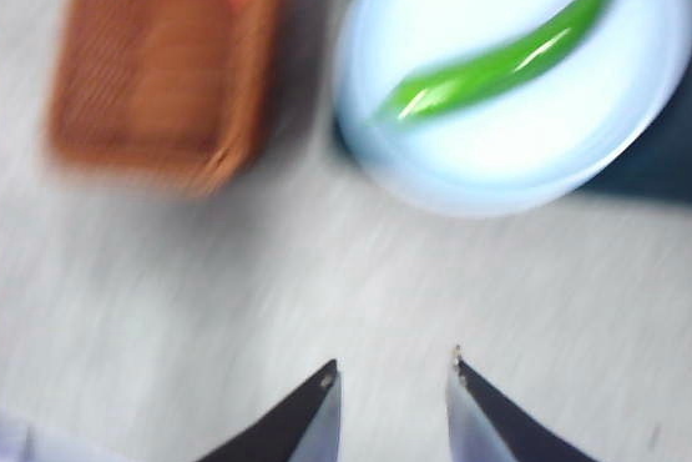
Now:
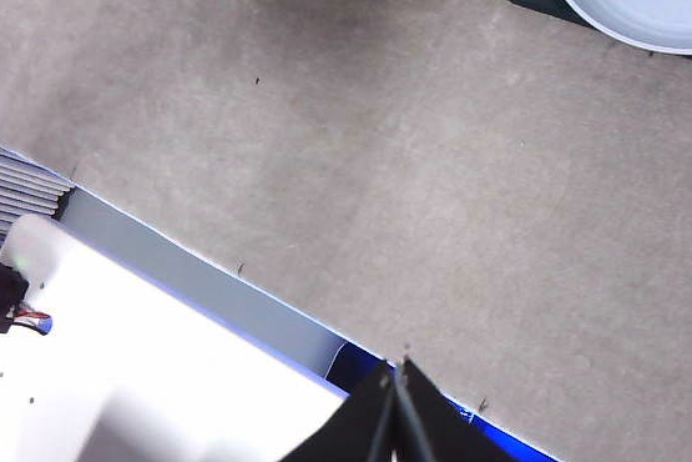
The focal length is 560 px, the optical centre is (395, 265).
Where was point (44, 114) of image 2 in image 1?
out of view
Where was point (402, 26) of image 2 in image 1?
[249, 220]
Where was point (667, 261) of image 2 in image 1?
[559, 419]
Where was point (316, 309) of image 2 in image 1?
out of view
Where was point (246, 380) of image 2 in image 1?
out of view
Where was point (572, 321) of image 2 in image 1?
out of view
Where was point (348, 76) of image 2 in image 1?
[213, 280]
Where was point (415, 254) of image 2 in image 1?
hidden
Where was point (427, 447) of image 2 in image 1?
on the gripper
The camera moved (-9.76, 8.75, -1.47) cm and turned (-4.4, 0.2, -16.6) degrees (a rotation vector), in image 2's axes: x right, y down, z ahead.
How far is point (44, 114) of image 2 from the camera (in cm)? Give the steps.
Match in image 1: out of view, so can't triangulate
Estimated depth ≈ 58.0 cm
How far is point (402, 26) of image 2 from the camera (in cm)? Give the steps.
Match in image 1: (249, 220)
Lens distortion: small
With the camera's turn undone = (249, 220) rotated by (4.4, -0.2, 16.6) degrees = (271, 136)
Parallax in x = 271 − 402 = -131 px
Pixels from centre = 271 − 395 = -124 px
Depth = (focal length × move right − pixels from centre × move ahead) / parallax = (560 × (-9.76) − (-124) × (-1.47)) / (-131) = (-5465.6 − 182.28) / (-131) = -5647.88 / (-131) = 43.1 cm
